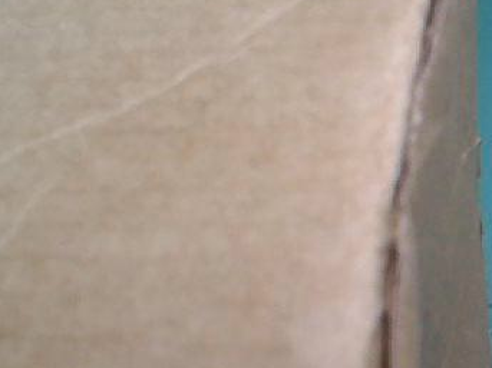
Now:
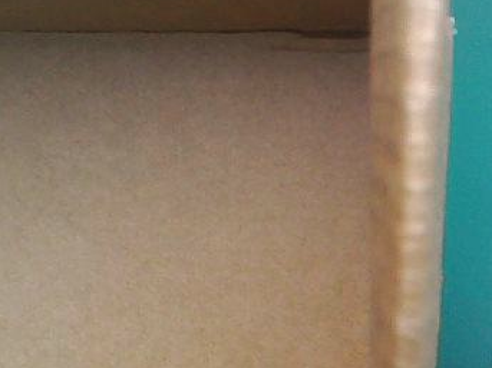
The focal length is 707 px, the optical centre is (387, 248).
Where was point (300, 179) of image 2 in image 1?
out of view
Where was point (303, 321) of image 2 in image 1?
out of view
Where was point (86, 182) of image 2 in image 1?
out of view
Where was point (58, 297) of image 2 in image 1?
out of view
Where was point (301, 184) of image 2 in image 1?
out of view
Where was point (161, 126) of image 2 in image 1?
out of view
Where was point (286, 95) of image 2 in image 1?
out of view
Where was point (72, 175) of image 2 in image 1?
out of view
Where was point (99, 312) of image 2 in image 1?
out of view
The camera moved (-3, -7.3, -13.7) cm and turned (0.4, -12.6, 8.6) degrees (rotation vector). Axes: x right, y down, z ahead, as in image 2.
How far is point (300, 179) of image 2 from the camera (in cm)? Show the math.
In image 1: out of view, so can't triangulate
Depth ~ 18.1 cm
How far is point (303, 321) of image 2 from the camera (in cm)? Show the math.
In image 1: out of view, so can't triangulate
Depth ~ 18.4 cm
